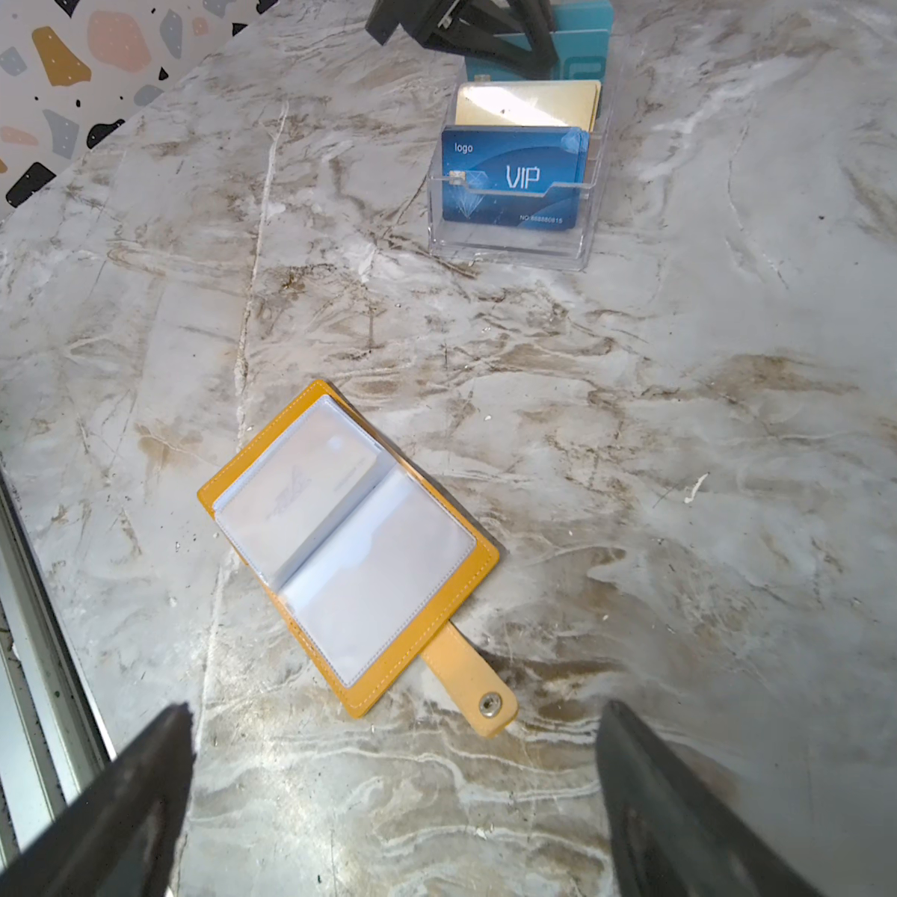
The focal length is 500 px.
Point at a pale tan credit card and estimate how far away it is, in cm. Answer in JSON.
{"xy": [517, 104], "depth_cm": 31.3}
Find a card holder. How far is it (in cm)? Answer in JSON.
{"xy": [368, 558], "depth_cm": 26.7}
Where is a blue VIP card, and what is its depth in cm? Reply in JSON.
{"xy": [517, 163], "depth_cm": 31.1}
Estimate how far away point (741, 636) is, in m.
0.222
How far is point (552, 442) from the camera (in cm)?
27.7
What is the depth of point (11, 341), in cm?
42.5
